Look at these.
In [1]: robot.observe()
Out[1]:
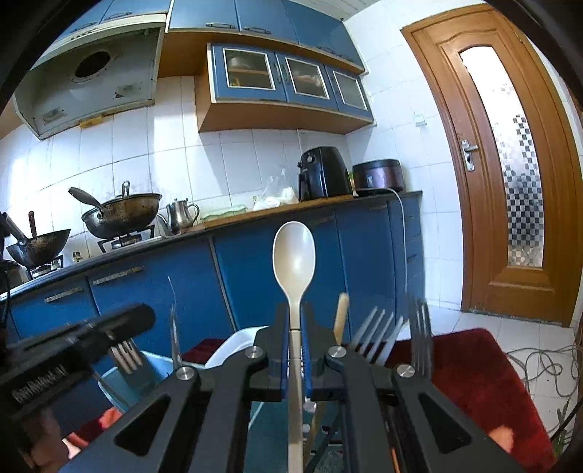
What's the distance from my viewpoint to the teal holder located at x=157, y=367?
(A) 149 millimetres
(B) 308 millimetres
A
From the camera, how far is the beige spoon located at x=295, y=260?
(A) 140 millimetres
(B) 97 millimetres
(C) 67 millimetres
A
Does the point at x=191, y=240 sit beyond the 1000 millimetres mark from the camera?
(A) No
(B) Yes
A
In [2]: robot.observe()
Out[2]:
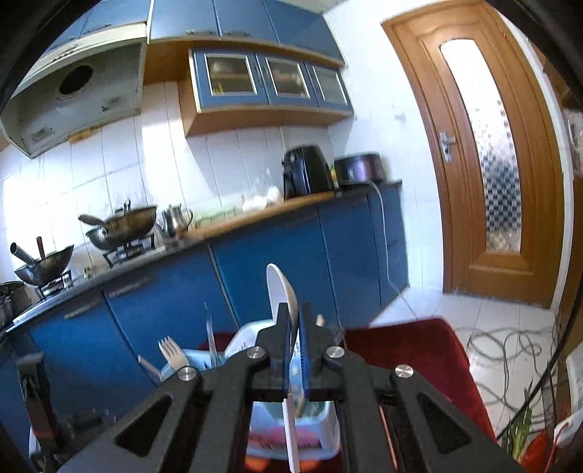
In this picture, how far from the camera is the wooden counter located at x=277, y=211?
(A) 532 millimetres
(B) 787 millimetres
B
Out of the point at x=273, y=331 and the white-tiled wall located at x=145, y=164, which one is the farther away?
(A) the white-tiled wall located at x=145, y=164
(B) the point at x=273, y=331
A
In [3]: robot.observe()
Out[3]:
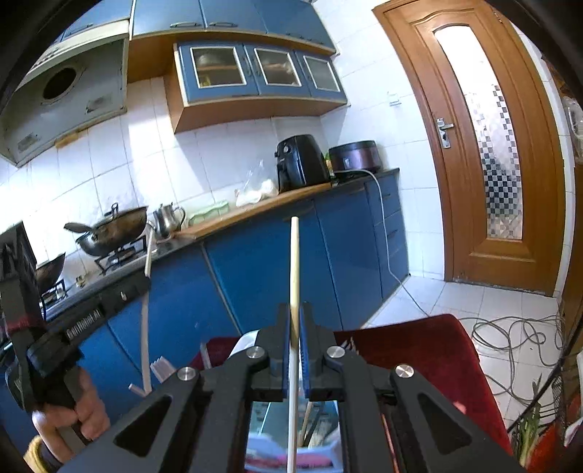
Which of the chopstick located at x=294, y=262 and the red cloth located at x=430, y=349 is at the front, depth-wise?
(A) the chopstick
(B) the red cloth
A
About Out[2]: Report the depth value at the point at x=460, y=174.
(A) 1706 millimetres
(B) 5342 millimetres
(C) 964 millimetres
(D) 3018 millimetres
C
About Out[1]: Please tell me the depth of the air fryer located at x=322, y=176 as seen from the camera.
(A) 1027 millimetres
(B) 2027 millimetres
A
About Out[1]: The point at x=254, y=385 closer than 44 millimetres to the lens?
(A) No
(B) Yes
A
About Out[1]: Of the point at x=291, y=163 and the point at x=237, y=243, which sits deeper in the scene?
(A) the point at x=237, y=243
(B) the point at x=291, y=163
B
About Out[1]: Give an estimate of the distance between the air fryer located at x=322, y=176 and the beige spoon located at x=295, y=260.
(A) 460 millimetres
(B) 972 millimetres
B
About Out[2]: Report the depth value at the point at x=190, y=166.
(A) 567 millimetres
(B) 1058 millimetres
B
